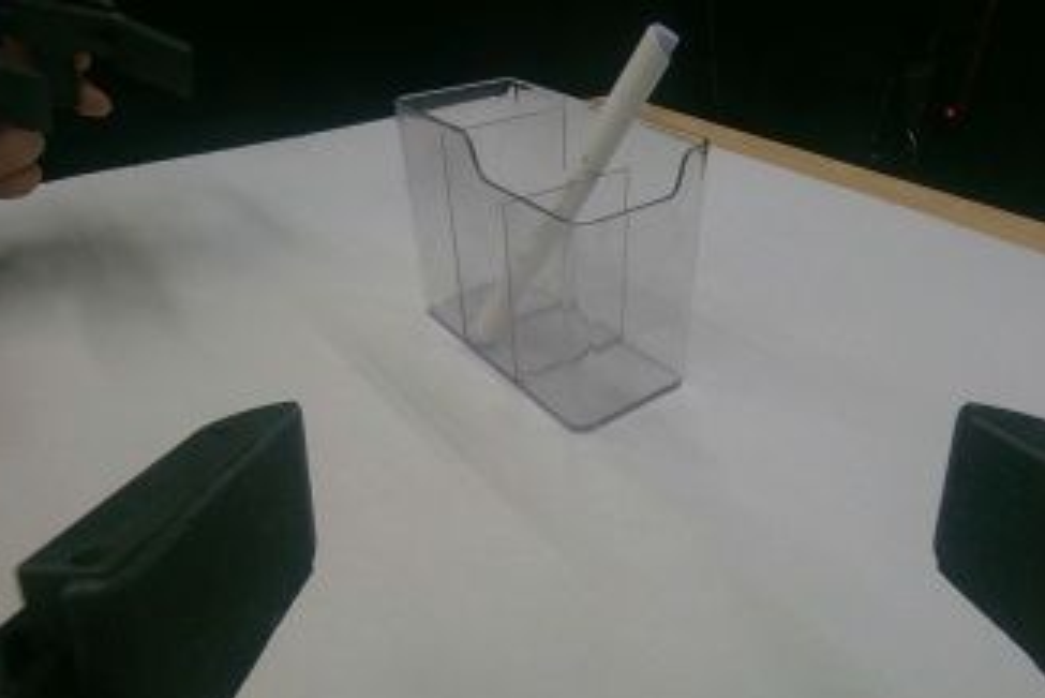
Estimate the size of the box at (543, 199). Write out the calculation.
Physical span ≈ 12.7 cm
Edge pixels: (524, 388), (555, 93)
Span in pixels = sqrt((555 - 524)^2 + (388 - 93)^2) = 297 px
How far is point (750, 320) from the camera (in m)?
0.34
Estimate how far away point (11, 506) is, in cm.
24.2
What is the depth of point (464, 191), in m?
0.27
